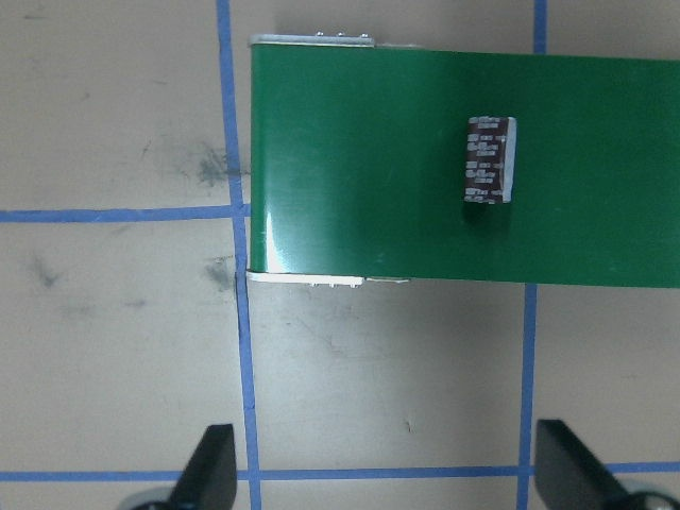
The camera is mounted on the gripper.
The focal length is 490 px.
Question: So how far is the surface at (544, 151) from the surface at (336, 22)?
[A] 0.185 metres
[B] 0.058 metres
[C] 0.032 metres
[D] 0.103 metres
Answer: A

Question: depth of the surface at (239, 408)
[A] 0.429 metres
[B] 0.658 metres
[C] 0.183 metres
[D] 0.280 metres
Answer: A

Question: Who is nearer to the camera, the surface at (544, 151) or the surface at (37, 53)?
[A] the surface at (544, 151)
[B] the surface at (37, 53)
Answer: A

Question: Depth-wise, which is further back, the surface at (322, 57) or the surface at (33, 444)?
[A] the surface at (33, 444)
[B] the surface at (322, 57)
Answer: A

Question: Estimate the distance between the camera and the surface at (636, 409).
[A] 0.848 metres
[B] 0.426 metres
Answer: B

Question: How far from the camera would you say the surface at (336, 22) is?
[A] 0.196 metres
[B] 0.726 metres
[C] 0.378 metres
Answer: C

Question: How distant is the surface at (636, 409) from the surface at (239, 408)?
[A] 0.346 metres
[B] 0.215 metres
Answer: A

